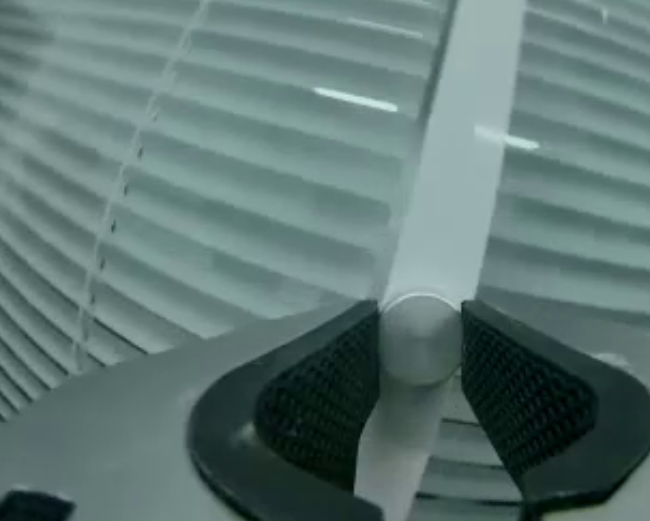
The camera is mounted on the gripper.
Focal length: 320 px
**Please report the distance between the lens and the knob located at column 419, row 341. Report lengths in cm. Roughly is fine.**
13

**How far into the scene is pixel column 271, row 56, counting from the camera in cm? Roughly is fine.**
16

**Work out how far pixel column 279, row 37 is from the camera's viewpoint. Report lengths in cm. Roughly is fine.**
16

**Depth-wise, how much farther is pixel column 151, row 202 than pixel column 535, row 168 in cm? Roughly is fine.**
4

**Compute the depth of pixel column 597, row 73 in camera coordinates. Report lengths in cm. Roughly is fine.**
13

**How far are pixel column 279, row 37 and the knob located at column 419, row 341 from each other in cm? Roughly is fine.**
17

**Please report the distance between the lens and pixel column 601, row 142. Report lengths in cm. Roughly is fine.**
13

